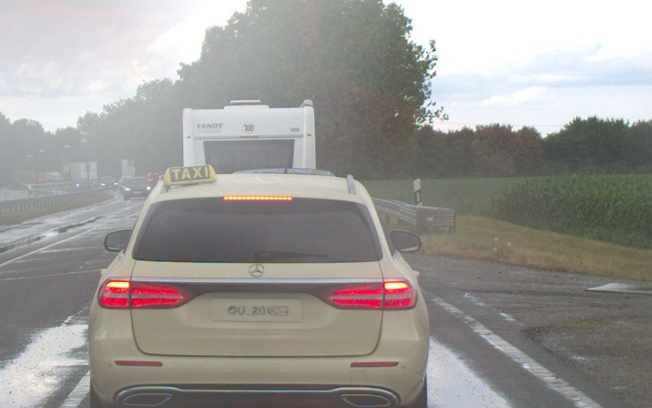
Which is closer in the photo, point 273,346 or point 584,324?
point 273,346

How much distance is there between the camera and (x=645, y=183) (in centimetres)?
6109

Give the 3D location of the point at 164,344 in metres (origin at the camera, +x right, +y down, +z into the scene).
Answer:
(-0.80, 0.70, 9.94)

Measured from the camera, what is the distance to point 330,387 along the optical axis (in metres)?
9.80

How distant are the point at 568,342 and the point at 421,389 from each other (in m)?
7.95

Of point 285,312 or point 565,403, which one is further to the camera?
point 565,403

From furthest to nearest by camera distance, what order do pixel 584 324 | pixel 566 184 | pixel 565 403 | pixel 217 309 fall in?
pixel 566 184 → pixel 584 324 → pixel 565 403 → pixel 217 309

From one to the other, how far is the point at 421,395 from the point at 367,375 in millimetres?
323

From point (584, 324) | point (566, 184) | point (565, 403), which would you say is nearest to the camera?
point (565, 403)

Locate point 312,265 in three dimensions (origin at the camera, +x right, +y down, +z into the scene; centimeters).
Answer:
(-7, 30, 992)

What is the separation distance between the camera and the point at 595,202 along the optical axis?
60.5 m

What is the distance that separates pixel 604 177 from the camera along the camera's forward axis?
6866 centimetres

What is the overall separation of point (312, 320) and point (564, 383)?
4279 mm

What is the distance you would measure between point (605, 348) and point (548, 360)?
5.46ft

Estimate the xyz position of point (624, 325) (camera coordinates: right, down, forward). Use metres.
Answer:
(2.98, 1.20, 20.06)

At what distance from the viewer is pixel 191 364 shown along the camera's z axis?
986cm

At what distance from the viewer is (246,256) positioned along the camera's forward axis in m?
9.93

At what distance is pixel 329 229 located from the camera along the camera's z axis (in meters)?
9.97

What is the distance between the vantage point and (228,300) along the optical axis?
32.7 feet

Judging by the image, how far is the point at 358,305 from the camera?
988cm

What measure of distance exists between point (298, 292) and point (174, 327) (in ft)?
2.11

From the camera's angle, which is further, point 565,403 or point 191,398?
point 565,403

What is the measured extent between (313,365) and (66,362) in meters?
1.22
